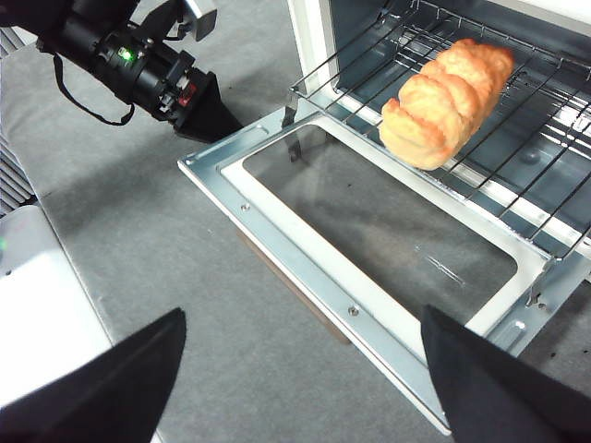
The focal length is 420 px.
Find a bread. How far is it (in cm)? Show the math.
Pixel: (446, 101)
Edges: (420, 72), (478, 128)
Apparent span = sqrt((478 - 420)**2 + (128 - 72)**2) = 81 px
Actual span ~ 5.7 cm
Depth = focal length * actual span / apparent span = 420 * 5.7 / 81 = 29.6 cm
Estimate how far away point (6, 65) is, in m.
0.637
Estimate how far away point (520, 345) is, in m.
0.269
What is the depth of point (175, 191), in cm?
43.9
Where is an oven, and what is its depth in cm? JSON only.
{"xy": [376, 237], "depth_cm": 36.9}
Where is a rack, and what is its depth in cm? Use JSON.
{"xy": [524, 168], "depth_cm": 35.3}
